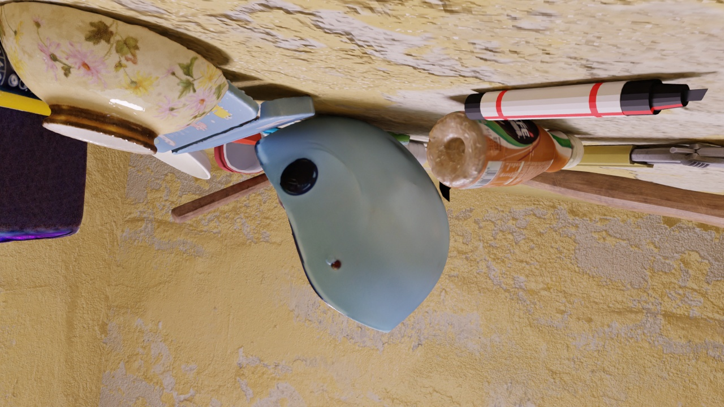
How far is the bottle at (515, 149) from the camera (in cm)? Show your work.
Edge pixels: (426, 149), (583, 149)
Actual size across the view ~ 13.2 cm
Size in pixels = 583 - 426 = 157 px
Focal length ~ 520 px
Distance from the camera = focal length * actual size / size in pixels = 520 * 13.2 / 157 = 43.7 cm
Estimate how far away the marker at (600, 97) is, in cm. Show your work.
Edge pixels: (465, 106), (704, 94)
Actual size across the view ~ 14.2 cm
Size in pixels = sqrt((704 - 465)**2 + (106 - 94)**2) = 239 px
Distance from the camera = focal length * actual size / size in pixels = 520 * 14.2 / 239 = 30.9 cm
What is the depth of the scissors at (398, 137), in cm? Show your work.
Edge pixels: (285, 124), (409, 141)
Actual size across the view ~ 16.4 cm
Size in pixels = sqrt((409 - 285)**2 + (141 - 124)**2) = 125 px
Distance from the camera = focal length * actual size / size in pixels = 520 * 16.4 / 125 = 68.2 cm
